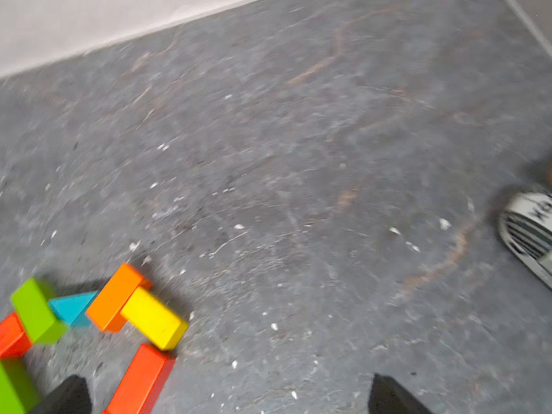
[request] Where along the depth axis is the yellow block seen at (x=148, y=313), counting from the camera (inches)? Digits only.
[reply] 11.8
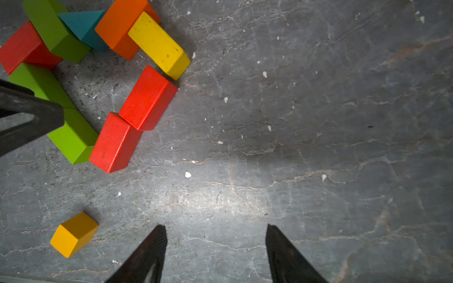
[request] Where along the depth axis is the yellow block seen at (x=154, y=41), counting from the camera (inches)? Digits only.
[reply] 6.4
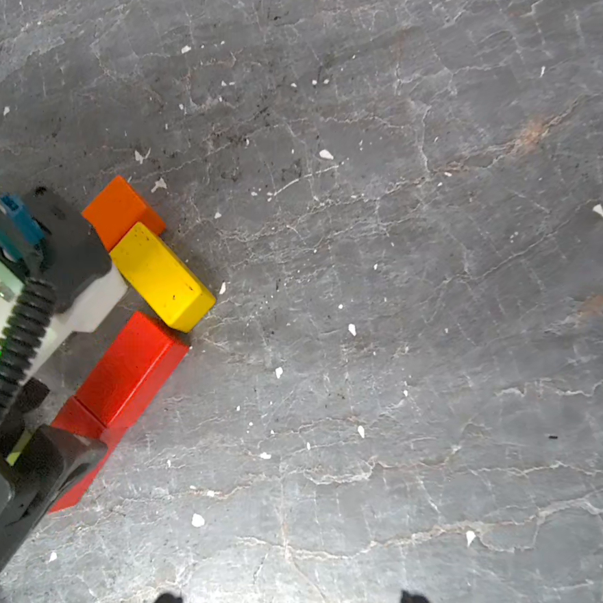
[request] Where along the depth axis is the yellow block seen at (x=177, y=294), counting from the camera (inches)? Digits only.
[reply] 10.5
